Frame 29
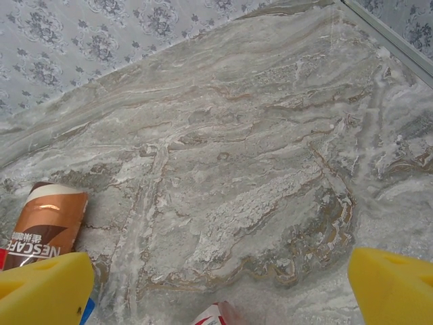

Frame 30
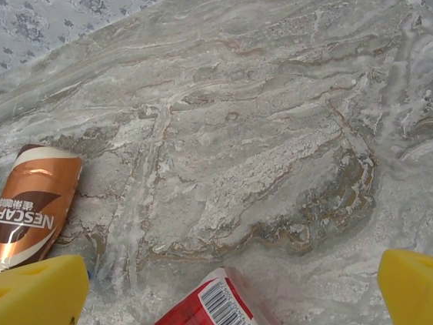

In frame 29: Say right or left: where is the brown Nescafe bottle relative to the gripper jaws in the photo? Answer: Left.
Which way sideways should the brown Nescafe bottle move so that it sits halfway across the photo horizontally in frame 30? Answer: Right.
